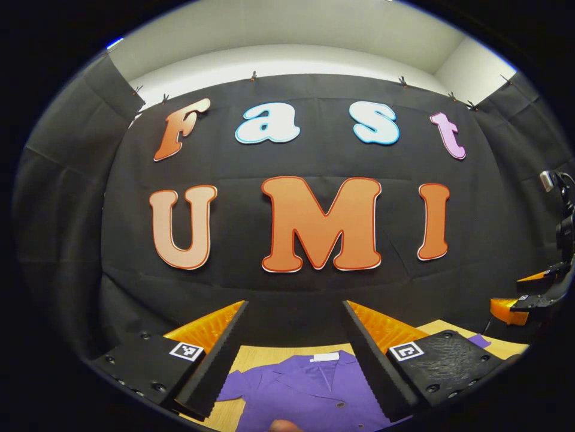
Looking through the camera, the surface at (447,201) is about 38.1 cm away.
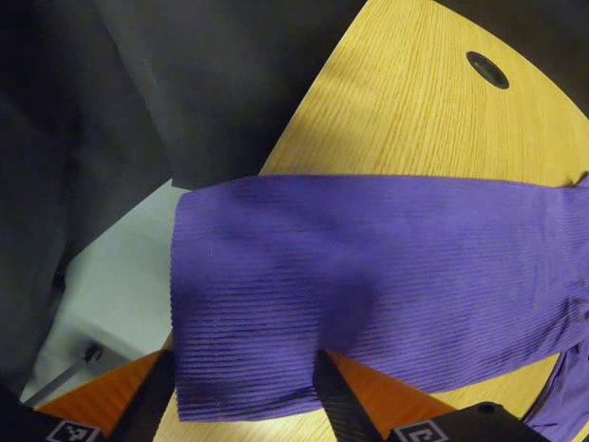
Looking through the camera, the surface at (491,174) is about 19.5 cm away.
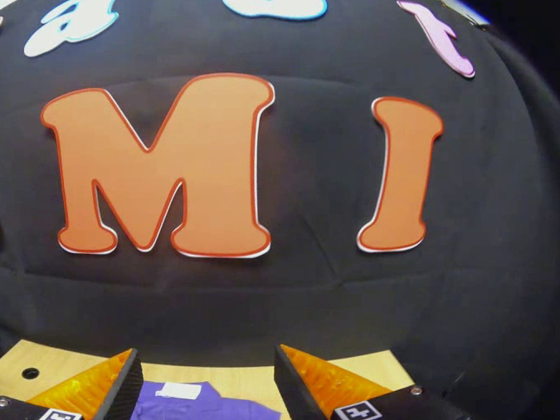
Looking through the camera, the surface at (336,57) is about 34.7 cm away.
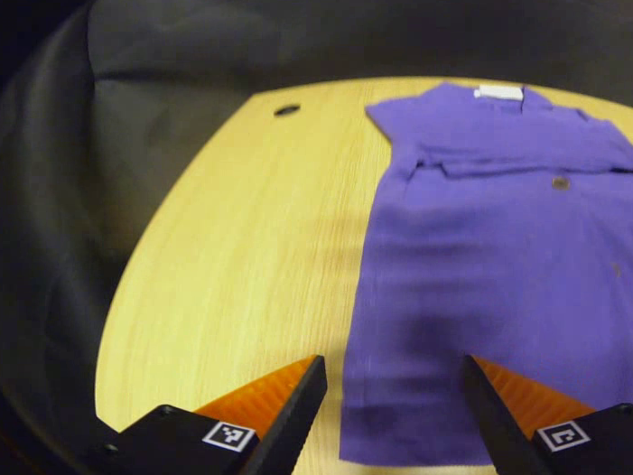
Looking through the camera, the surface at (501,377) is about 9.8 cm away.
